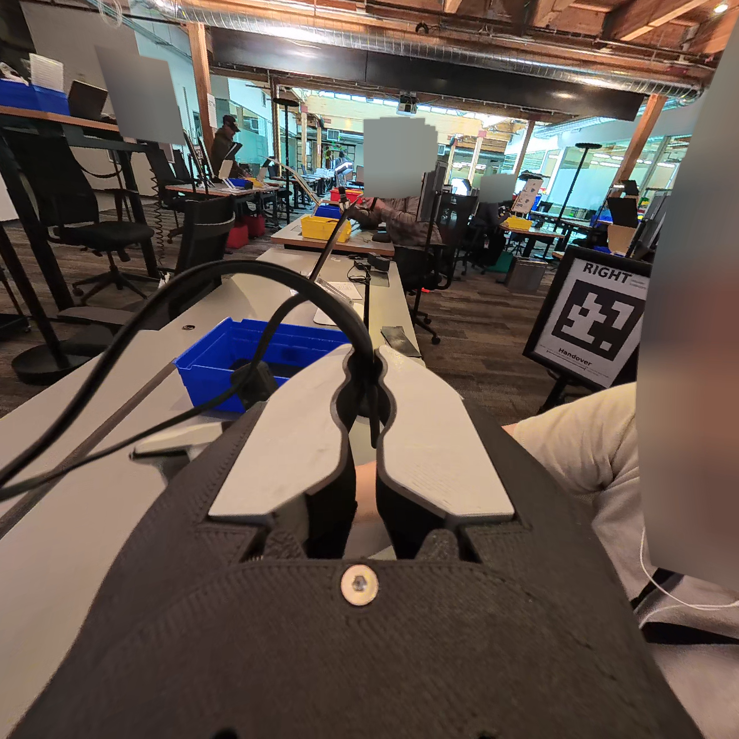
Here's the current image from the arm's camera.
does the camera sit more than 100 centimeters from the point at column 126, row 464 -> nope
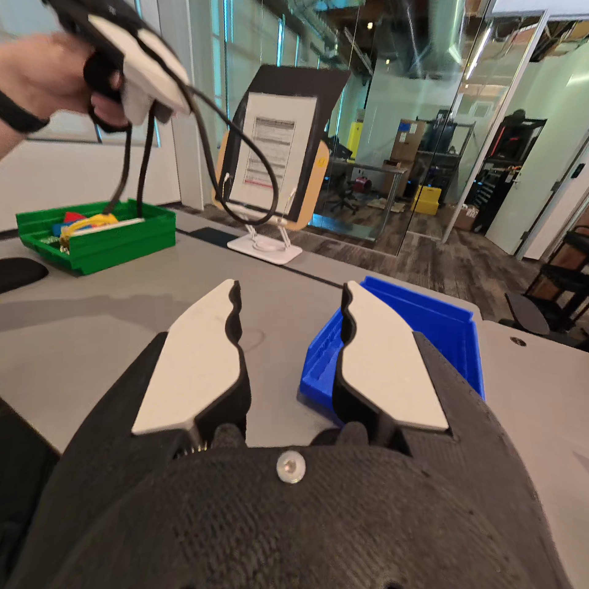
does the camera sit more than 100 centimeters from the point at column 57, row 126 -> yep
